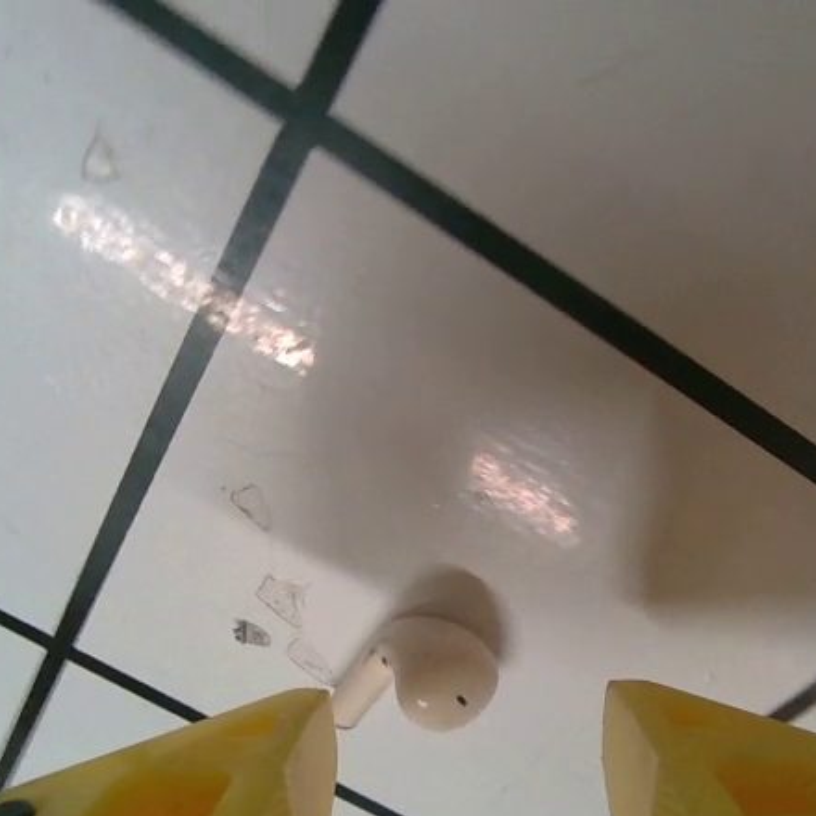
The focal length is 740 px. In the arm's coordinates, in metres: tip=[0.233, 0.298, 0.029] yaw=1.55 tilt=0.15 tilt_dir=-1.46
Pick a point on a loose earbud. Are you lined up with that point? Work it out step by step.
Loose earbud: at (447, 672)
Going straight down, the gripper lands at: (479, 647)
Gap right in the picture: about -0.004 m
Gap up in the picture: about -0.003 m
Picture right, in the arm's axes = (cos(yaw), sin(yaw)) = (cos(1.55), sin(1.55)) = (0.021, 1.000)
Picture up, in the arm's axes = (-sin(yaw), cos(yaw)) = (-1.000, 0.021)
Move = gap right * picture right + gap up * picture up = -0.004 * (0.021, 1.000) + (-0.003) * (-1.000, 0.021) = (0.003, -0.004) m
Target = tip + move = (0.233, 0.298) + (0.003, -0.004) = (0.236, 0.294) m
Distance to move = sqrt(0.003^2 + (-0.004)^2) = 0.005 m
Lined up (within 0.02 m)? 0.005 < 0.02, so yes
